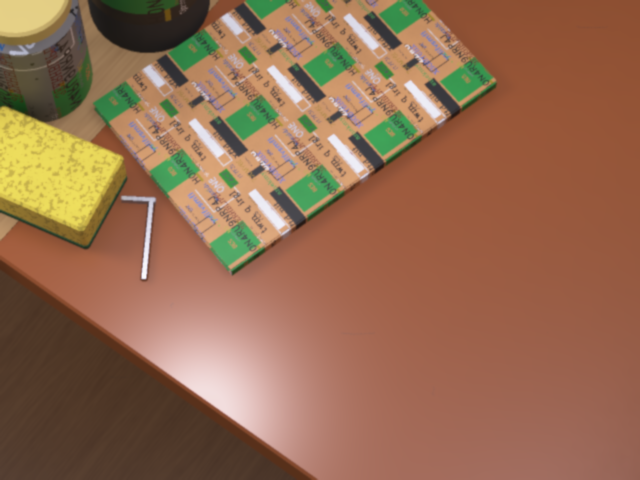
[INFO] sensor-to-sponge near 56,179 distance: 1.2 m.
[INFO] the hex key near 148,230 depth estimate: 1.2 m.
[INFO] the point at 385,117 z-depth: 1.3 m.
